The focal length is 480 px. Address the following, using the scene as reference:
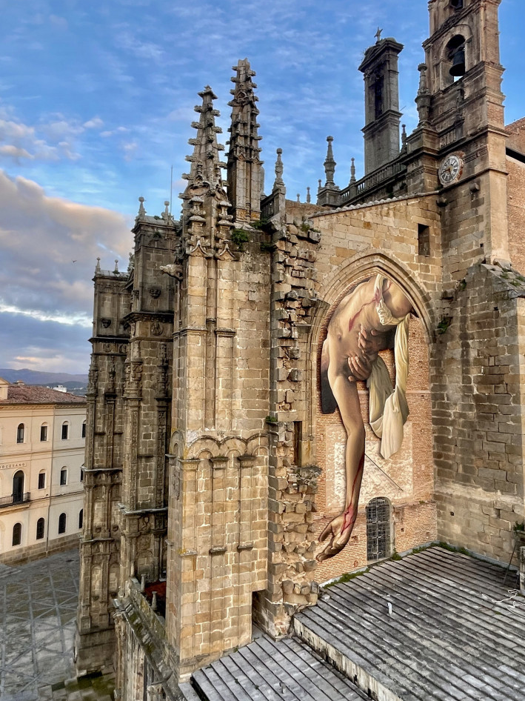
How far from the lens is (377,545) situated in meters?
14.2

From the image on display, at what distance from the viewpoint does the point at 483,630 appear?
10414mm

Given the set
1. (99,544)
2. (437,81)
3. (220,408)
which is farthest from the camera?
(99,544)

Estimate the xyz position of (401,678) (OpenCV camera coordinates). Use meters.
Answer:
(2.63, 6.19, 9.13)

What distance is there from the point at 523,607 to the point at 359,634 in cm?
391

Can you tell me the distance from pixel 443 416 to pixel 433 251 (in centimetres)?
534

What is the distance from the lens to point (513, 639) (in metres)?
10.0

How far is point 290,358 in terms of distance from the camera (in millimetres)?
12109

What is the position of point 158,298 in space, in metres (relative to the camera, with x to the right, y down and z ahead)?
(-4.08, -2.03, 18.67)

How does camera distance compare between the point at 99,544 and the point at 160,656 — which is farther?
the point at 99,544

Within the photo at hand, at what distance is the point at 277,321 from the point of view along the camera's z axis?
12.0 m

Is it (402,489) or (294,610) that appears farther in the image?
(402,489)

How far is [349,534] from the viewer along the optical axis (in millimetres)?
13520

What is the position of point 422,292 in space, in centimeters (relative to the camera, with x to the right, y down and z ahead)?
(511, -186, 1527)

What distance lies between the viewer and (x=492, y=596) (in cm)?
1175

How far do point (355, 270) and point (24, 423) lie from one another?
29618mm

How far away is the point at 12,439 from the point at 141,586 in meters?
22.4

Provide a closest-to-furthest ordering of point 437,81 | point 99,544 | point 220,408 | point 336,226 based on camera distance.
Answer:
point 220,408
point 336,226
point 437,81
point 99,544

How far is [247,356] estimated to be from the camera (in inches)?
471

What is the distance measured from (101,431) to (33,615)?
11.5m

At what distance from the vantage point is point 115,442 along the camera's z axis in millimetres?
22384

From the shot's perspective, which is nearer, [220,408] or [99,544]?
[220,408]

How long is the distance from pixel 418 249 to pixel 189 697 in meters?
13.7
